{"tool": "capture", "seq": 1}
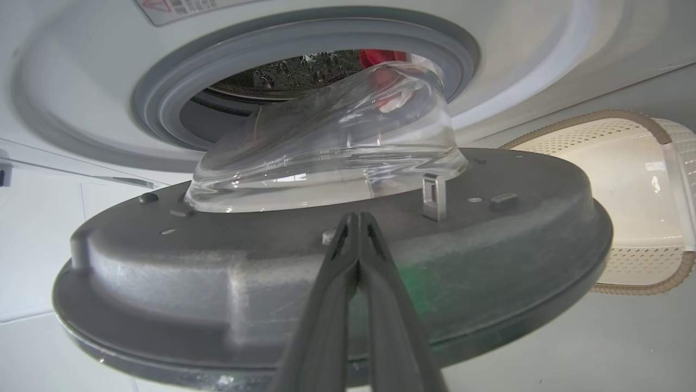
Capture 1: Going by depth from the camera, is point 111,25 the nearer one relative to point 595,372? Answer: yep
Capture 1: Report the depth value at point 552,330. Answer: 48.4 cm
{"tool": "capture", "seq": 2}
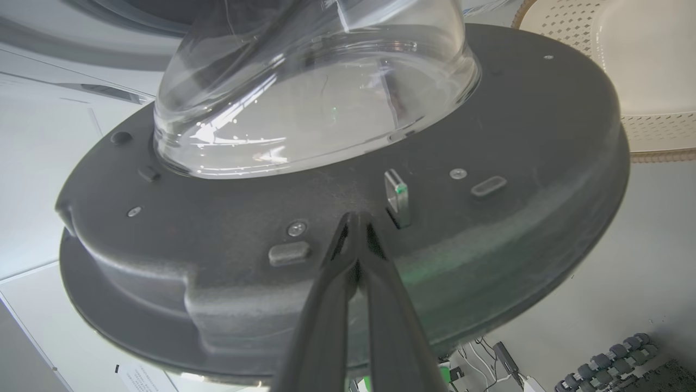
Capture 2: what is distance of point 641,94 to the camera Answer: 33.6 cm
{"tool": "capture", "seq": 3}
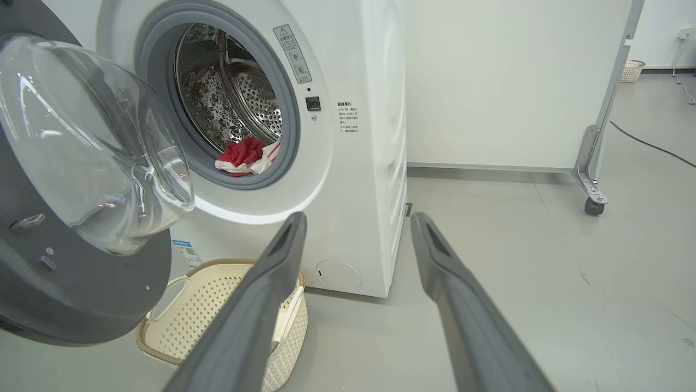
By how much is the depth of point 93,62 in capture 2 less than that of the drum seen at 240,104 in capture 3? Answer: 57.4 cm
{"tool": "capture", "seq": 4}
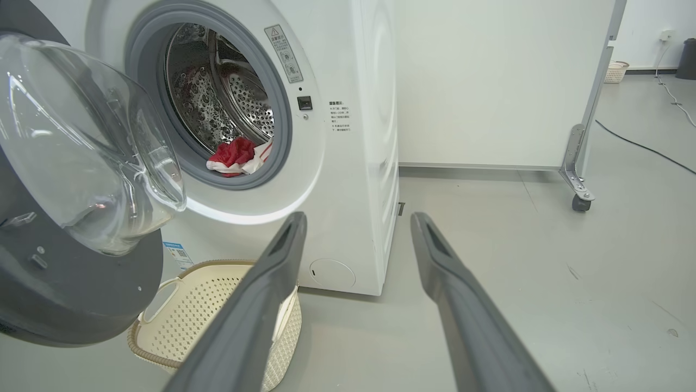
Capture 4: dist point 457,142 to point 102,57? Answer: 96.9 cm
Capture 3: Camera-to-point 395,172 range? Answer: 60.5 cm
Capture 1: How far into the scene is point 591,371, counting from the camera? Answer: 41.2 cm
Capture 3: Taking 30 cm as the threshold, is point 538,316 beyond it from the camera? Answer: yep
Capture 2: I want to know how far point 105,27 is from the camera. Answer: 23.6 cm
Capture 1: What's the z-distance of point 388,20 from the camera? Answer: 15.0 cm
